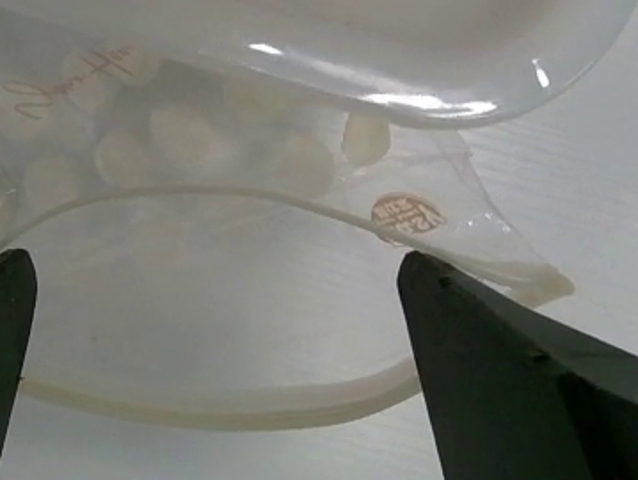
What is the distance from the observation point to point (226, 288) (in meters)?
0.226

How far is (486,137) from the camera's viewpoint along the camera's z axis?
0.783 ft

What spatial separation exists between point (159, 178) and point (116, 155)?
1.5 centimetres

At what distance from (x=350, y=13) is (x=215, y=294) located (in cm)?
9.8

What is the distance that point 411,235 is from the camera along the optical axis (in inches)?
9.40

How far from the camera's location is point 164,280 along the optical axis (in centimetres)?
22.0

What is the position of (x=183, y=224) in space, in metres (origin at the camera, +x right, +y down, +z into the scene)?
(-0.043, -0.005, 0.219)

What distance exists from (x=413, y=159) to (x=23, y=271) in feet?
0.453

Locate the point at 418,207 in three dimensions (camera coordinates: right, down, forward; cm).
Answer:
(3.3, -1.1, 23.8)

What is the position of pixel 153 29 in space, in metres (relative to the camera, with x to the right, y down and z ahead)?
(-0.028, -0.035, 0.112)

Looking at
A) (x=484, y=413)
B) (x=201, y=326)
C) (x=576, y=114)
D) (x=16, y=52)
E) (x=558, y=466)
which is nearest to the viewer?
(x=558, y=466)

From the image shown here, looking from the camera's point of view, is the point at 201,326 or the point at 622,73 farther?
the point at 622,73

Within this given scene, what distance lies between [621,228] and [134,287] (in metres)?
0.170

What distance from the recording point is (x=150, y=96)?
0.210 m

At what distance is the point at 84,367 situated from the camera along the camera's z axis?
0.219 m

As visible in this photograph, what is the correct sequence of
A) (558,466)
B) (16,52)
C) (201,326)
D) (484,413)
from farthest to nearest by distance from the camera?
(201,326)
(16,52)
(484,413)
(558,466)

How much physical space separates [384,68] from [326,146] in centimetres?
10.6

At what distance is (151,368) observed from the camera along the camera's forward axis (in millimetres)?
224

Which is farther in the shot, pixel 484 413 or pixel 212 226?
pixel 212 226

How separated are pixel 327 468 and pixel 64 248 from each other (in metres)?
0.116

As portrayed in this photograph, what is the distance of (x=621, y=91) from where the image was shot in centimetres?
24.8

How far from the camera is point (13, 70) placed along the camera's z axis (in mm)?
199
